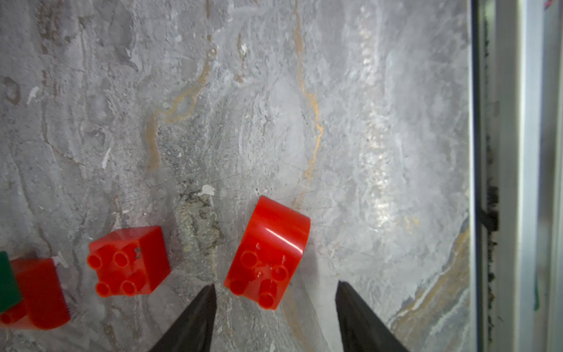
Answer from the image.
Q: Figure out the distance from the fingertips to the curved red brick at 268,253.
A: 2.0 cm
